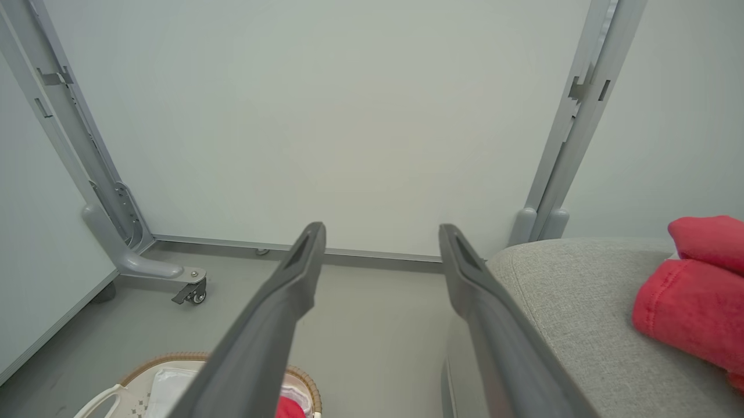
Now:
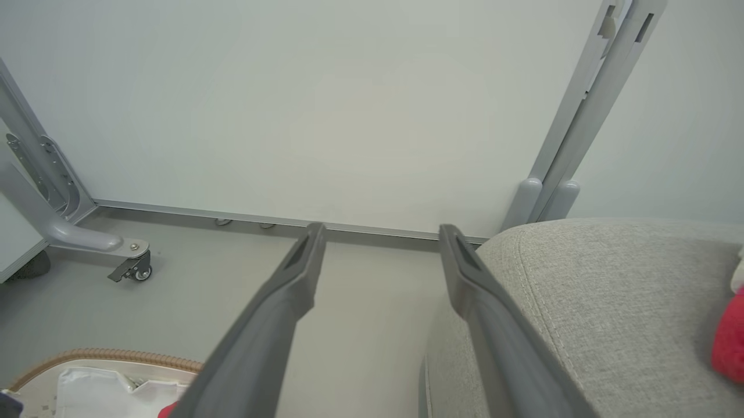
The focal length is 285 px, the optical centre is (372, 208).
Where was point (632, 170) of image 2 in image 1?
[611, 198]
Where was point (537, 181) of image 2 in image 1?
[532, 210]
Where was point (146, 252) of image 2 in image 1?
[204, 278]
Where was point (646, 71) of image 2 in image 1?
[610, 121]
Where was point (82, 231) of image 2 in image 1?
[149, 261]
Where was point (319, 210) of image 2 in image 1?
[348, 239]
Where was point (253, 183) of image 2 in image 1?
[293, 218]
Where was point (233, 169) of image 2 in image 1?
[278, 207]
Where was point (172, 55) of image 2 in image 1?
[238, 121]
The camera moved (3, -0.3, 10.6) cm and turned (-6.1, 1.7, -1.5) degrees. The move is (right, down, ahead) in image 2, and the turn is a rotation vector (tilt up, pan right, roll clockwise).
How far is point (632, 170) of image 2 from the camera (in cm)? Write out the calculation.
Match in image 1: (611, 198)
Lens distortion: small
With the camera's turn undone = (611, 198) rotated by (6.1, -1.7, 1.5) degrees = (599, 174)
Shift in x = 599 − 632 = -33 px
Pixels from centre = 599 − 372 = 227 px
Depth = (focal length × move right − pixels from centre × move ahead) / shift = (285 × 3 − 227 × 10.6) / (-33) = (855 − 2406.2) / (-33) = -1551.2 / (-33) = 47.0 cm
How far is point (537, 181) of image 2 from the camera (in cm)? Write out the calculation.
Match in image 1: (532, 210)
Lens distortion: small
With the camera's turn undone = (532, 210) rotated by (6.1, -1.7, 1.5) degrees = (522, 184)
Shift in x = 522 − 537 = -15 px
Pixels from centre = 522 − 372 = 150 px
Depth = (focal length × move right − pixels from centre × move ahead) / shift = (285 × 3 − 150 × 10.6) / (-15) = (855 − 1590) / (-15) = -735 / (-15) = 49.0 cm
